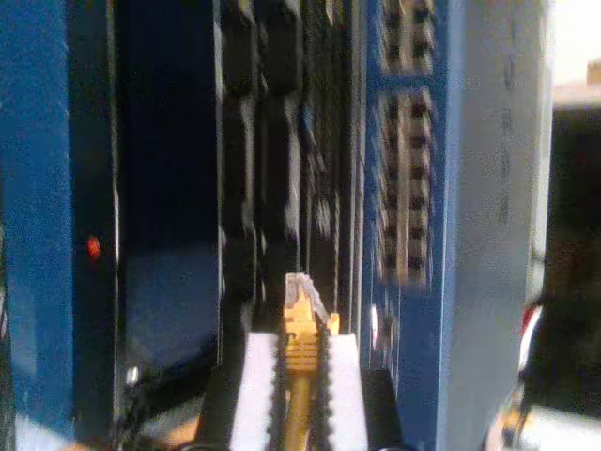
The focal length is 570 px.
Which is nearest the camera out of the spot at pixel (505, 359) and the spot at pixel (221, 242)?
a. the spot at pixel (221, 242)
b. the spot at pixel (505, 359)
a
Report the depth value at the spot at pixel (315, 20).
a. 29.0cm
b. 197.2cm
c. 54.9cm
d. 104.0cm
a
Which of the spot at pixel (312, 119) and the spot at pixel (517, 162) is the camera farther from?
a. the spot at pixel (517, 162)
b. the spot at pixel (312, 119)
a
Identify the one closer to the camera: the spot at pixel (112, 139) or the spot at pixel (324, 279).
a. the spot at pixel (324, 279)
b. the spot at pixel (112, 139)
a
I want to know how far the spot at pixel (505, 359) is from the spot at pixel (324, 279).
a. 11.5cm
b. 33.0cm
c. 19.5cm
d. 6.8cm
c
Roughly how far is the spot at pixel (112, 139) from the spot at pixel (221, 242) in the actual scene?
a. 12.7cm
b. 88.6cm
c. 24.2cm
d. 46.3cm
a
